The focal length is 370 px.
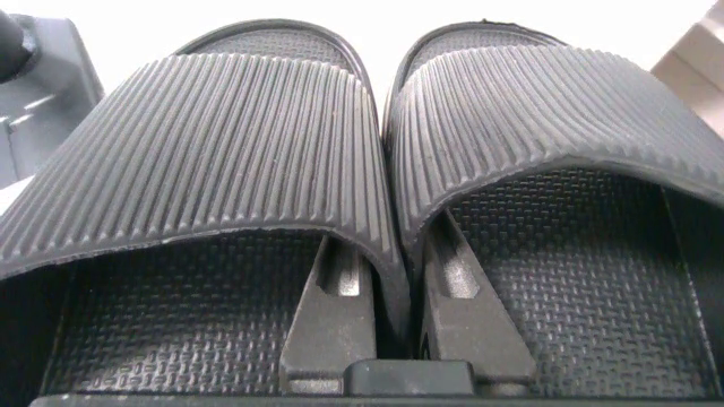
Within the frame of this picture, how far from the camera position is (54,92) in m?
0.342

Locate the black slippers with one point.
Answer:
[373, 170]

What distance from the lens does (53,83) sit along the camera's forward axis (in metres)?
0.347

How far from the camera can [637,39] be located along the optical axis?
362 mm

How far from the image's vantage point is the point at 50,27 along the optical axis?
377mm

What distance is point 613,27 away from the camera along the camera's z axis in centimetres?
36.9

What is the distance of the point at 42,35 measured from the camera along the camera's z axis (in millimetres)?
372
